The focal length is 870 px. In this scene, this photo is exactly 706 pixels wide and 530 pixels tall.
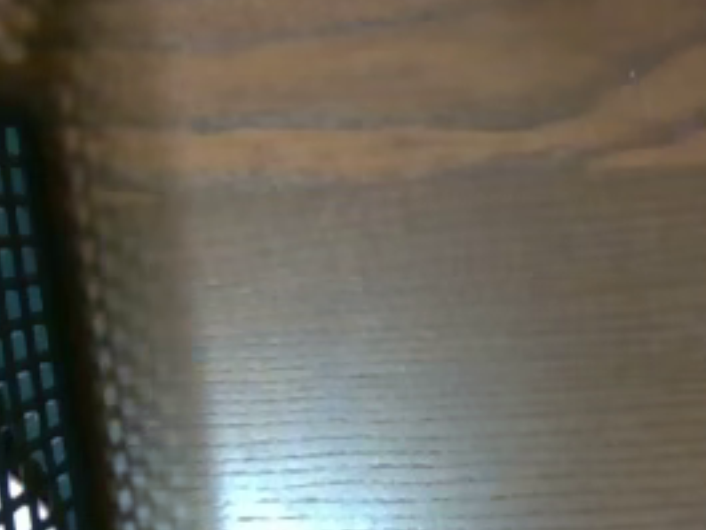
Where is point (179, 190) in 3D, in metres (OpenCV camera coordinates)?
(-0.056, -0.024, 0.285)

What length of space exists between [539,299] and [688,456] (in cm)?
6.8

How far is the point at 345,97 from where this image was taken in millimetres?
274

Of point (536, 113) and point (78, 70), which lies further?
point (78, 70)

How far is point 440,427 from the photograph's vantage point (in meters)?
0.278

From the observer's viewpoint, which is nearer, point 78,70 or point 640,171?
point 640,171

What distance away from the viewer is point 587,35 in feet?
0.860

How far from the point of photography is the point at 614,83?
26.2cm

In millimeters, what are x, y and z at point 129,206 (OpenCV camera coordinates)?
(-74, -19, 288)

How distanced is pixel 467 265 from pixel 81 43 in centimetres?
14.4

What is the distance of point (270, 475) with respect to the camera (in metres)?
0.288

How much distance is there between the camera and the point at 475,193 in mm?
271

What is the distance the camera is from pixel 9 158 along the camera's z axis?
0.261 meters

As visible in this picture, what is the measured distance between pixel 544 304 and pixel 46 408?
6.26 inches

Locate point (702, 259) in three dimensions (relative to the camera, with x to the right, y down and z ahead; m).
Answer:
(0.106, -0.001, 0.262)

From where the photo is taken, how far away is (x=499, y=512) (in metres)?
0.277

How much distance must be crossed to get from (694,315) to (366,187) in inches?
4.27

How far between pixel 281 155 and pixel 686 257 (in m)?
0.129

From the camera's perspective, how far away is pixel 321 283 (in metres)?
0.280

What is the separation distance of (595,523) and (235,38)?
19.2 centimetres

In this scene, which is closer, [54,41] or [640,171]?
[640,171]
